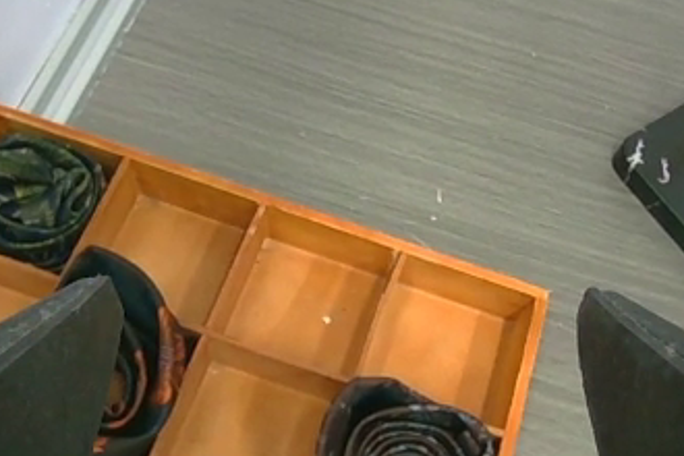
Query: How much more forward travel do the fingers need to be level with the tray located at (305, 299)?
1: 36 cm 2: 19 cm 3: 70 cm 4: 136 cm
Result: 2
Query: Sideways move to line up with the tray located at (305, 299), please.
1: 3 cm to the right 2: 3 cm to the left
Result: 2
